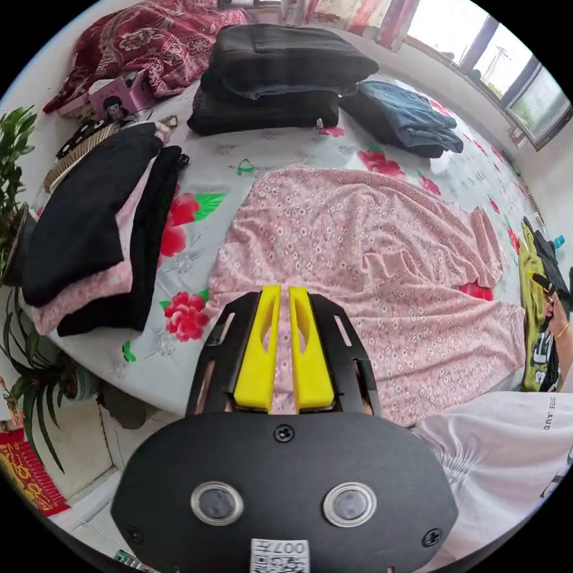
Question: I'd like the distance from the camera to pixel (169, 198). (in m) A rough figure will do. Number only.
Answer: 0.27

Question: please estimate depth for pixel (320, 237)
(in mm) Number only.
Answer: 278

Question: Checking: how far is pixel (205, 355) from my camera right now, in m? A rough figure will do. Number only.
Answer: 0.07

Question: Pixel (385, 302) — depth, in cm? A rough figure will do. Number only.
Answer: 27

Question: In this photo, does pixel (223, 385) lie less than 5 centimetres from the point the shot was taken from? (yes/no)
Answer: No

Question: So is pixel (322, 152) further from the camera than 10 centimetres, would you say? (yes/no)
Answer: Yes

